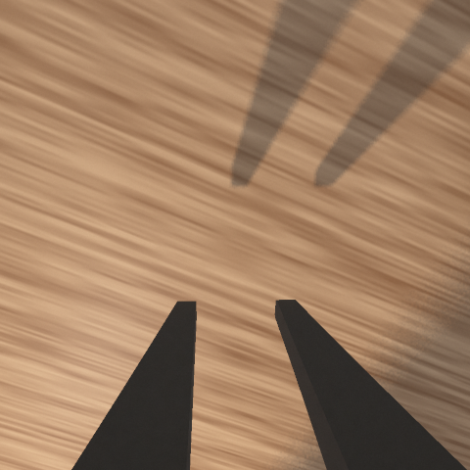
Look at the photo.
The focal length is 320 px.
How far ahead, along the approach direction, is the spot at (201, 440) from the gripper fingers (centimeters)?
About 4.0 centimeters
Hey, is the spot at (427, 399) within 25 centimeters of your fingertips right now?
Yep
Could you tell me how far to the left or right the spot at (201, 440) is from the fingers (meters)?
0.014 meters left
